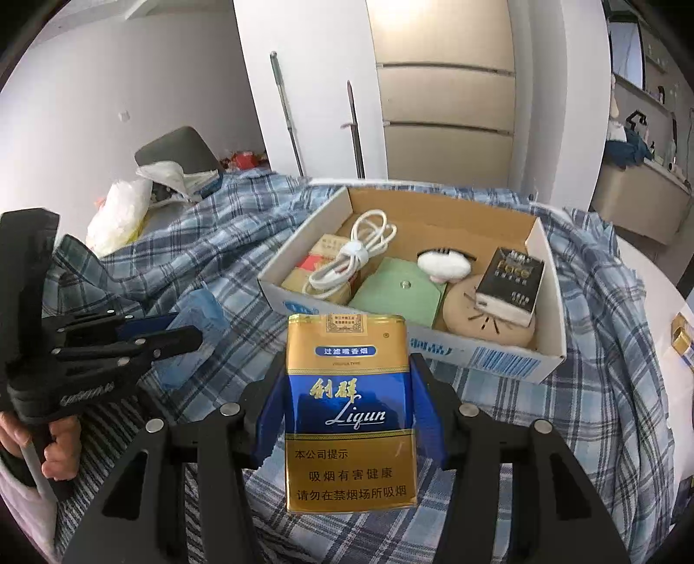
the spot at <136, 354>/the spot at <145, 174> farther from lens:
the spot at <145, 174>
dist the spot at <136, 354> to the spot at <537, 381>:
10.4 inches
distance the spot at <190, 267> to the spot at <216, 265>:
1.3 inches
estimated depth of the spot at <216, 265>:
11.5 inches
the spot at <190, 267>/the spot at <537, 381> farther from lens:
the spot at <190, 267>
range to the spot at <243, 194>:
16.0 inches
